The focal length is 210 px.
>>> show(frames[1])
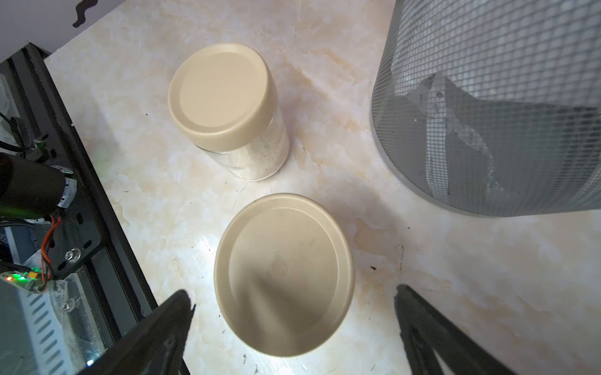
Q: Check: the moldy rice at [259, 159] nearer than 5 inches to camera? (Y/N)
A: N
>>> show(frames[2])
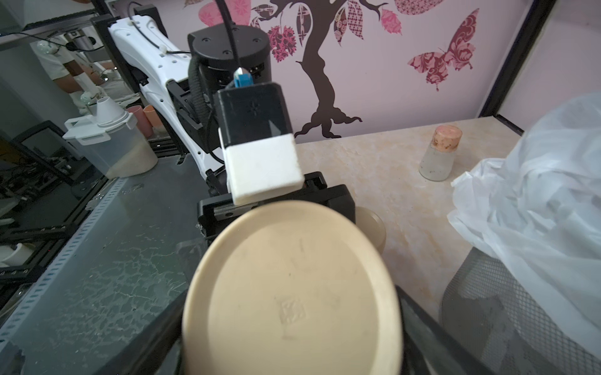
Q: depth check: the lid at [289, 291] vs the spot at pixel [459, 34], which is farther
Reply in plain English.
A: From the camera's viewpoint, the farther of the lid at [289, 291] and the spot at pixel [459, 34] is the spot at pixel [459, 34].
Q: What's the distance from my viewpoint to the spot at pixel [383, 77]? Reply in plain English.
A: The camera's distance to the spot at pixel [383, 77] comes out to 24.6 inches.
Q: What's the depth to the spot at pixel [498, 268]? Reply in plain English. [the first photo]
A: The camera's distance to the spot at pixel [498, 268] comes out to 8.0 inches.
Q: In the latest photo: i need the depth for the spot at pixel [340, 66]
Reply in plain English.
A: From where the picture was taken, the spot at pixel [340, 66] is about 23.9 inches away.
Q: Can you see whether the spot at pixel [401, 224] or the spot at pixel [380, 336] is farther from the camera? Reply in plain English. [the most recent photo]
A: Of the spot at pixel [401, 224] and the spot at pixel [380, 336], the camera is farther from the spot at pixel [401, 224].
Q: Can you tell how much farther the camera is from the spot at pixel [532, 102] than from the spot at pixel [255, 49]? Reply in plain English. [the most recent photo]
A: How much farther the spot at pixel [532, 102] is than the spot at pixel [255, 49] from the camera: 15.9 inches.
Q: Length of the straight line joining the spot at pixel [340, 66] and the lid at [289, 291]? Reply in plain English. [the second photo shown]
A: The estimated distance from the lid at [289, 291] to the spot at pixel [340, 66] is 25.5 inches.
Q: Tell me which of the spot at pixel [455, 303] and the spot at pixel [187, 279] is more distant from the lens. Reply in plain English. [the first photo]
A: In terms of distance to the camera, between the spot at pixel [455, 303] and the spot at pixel [187, 279] the larger belongs to the spot at pixel [187, 279].
